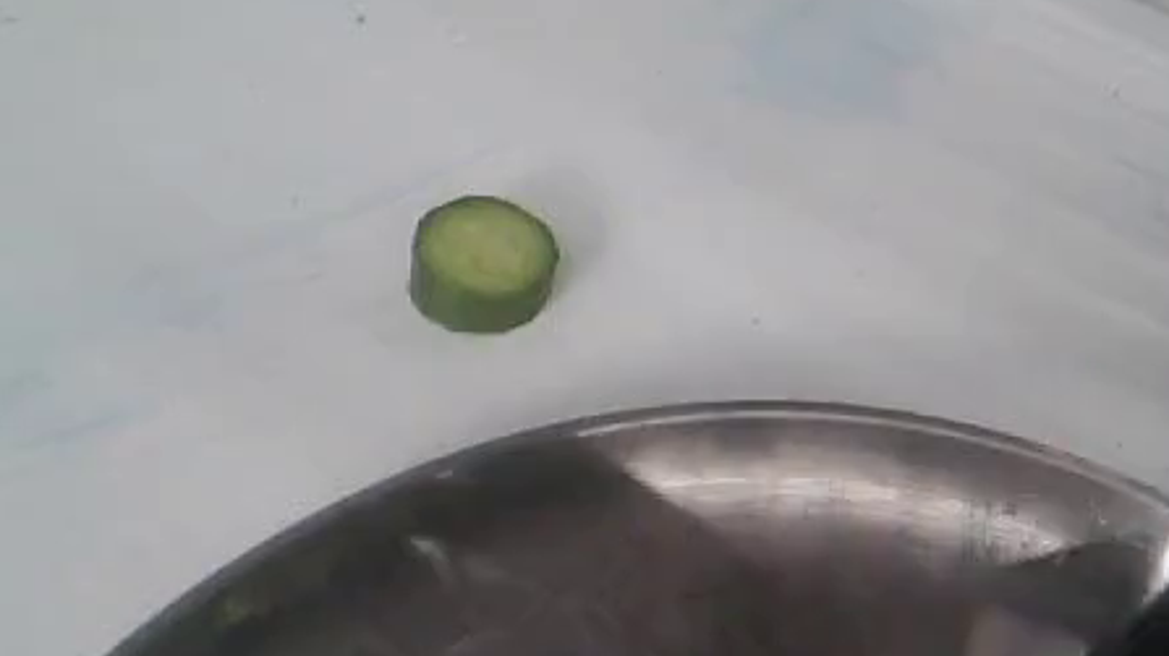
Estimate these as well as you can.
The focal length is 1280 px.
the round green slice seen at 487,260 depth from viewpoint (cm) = 24.9
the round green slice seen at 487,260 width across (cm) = 2.7
